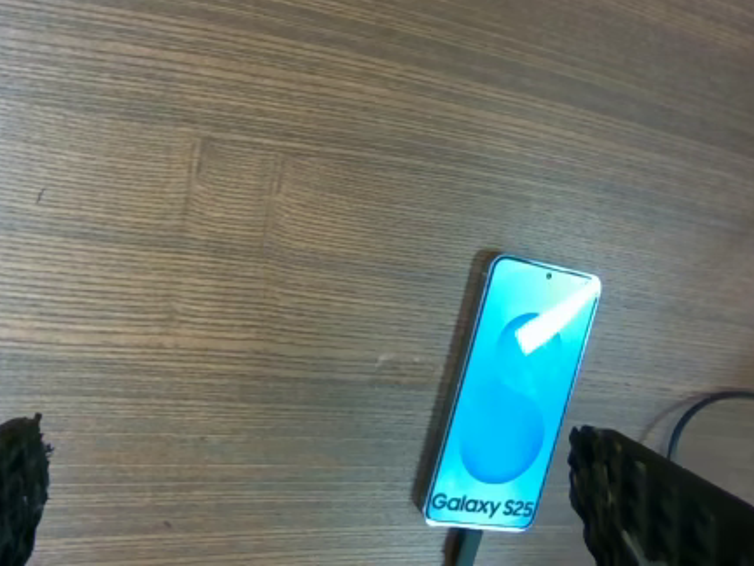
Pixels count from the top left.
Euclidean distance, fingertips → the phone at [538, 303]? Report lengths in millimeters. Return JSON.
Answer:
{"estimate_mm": 231}
